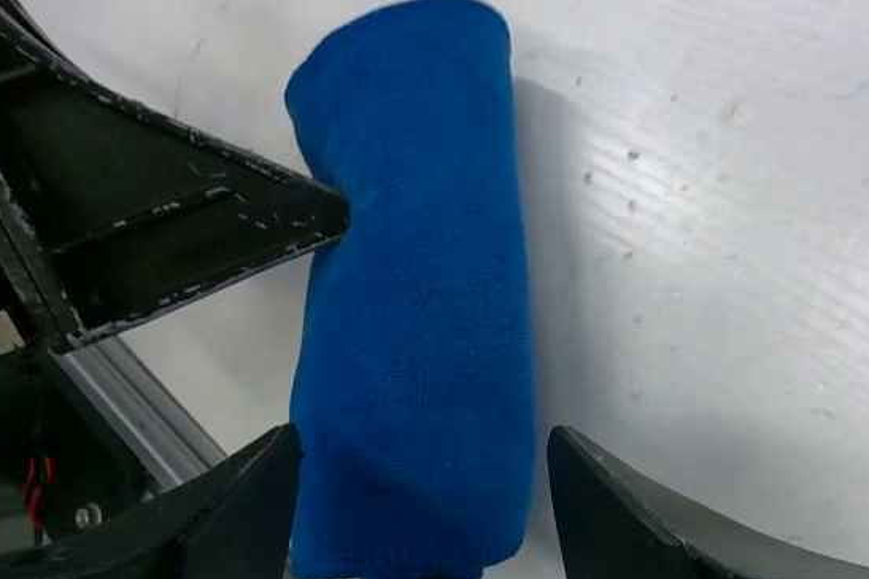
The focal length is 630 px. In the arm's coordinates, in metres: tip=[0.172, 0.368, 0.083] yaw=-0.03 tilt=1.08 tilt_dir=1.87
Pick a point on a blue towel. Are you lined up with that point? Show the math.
Blue towel: at (410, 411)
Where the gripper would land, going straight down: (445, 441)
Gap right in the picture ~ -0.008 m
Gap up in the picture ~ 0.008 m
Picture right, in the arm's axes = (cos(yaw), sin(yaw)) = (cos(-0.03), sin(-0.03)) = (1.000, -0.030)
Picture up, in the arm's axes = (-sin(yaw), cos(yaw)) = (0.030, 1.000)
Move = gap right * picture right + gap up * picture up = -0.008 * (1.000, -0.030) + 0.008 * (0.030, 1.000) = (-0.008, 0.008) m
Goal = tip + move = (0.172, 0.368) + (-0.008, 0.008) = (0.164, 0.376) m
Length of the move = sqrt((-0.008)**2 + 0.008**2) = 0.011 m
Lined up (within 0.02 m)? 0.011 < 0.02, so yes
